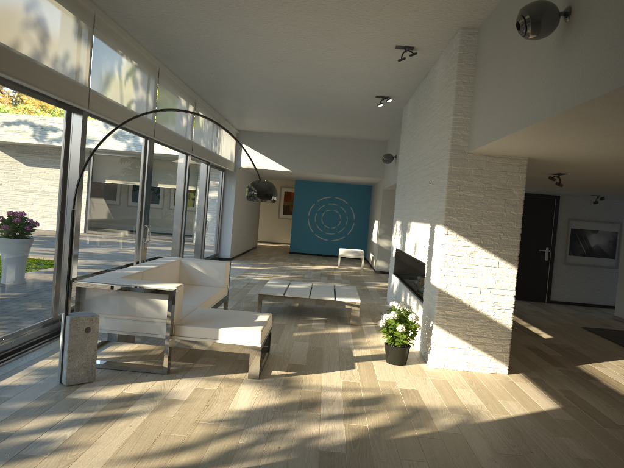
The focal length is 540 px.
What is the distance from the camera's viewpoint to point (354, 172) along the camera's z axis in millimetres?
12529

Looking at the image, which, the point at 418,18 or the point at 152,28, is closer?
the point at 418,18

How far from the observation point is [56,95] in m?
4.43

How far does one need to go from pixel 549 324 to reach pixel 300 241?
30.5ft

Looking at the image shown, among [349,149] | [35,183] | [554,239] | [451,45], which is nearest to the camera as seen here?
[35,183]

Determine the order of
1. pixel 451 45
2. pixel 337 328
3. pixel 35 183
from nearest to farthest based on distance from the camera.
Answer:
1. pixel 35 183
2. pixel 451 45
3. pixel 337 328

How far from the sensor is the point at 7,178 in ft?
13.5

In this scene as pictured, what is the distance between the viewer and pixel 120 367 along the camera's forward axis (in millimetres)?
4101

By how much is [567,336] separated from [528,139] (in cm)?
404

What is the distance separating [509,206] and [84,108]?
393 cm

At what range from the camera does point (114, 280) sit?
4263 millimetres

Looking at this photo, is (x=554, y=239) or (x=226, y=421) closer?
(x=226, y=421)

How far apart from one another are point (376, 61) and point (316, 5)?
1.68 m

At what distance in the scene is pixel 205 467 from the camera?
2.72 m

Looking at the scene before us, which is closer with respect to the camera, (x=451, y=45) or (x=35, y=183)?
(x=35, y=183)

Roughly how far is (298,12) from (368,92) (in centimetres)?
304

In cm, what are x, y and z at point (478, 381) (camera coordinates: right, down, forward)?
(141, 131, 457)

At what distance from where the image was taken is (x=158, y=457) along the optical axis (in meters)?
2.77

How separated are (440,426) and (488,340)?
5.11 feet

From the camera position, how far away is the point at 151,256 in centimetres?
737

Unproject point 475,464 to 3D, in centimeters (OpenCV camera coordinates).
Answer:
(91, 132, 299)

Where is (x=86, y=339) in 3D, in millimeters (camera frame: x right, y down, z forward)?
(-1563, 780, 3741)

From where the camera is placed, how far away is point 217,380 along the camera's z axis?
4.06m
